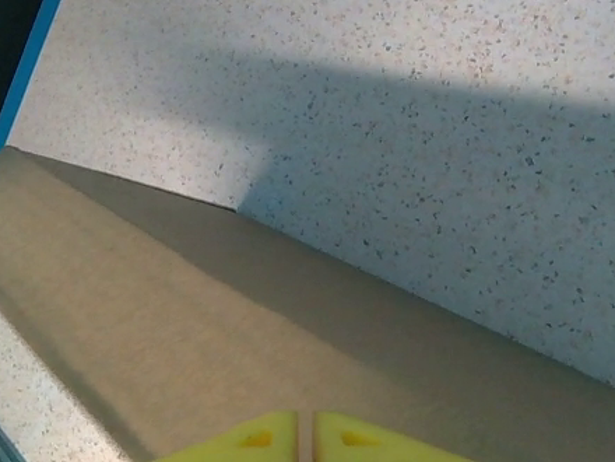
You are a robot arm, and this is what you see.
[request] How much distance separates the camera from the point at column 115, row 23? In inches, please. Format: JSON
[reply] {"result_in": 22.1}
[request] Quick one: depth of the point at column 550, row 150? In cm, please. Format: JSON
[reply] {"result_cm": 27.0}
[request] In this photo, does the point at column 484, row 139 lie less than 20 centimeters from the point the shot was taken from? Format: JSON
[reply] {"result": false}
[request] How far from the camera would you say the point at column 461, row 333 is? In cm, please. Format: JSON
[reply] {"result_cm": 23.9}
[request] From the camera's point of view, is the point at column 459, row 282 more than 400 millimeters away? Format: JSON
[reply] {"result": false}
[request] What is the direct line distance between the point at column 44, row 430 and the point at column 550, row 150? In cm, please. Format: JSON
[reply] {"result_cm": 45.1}
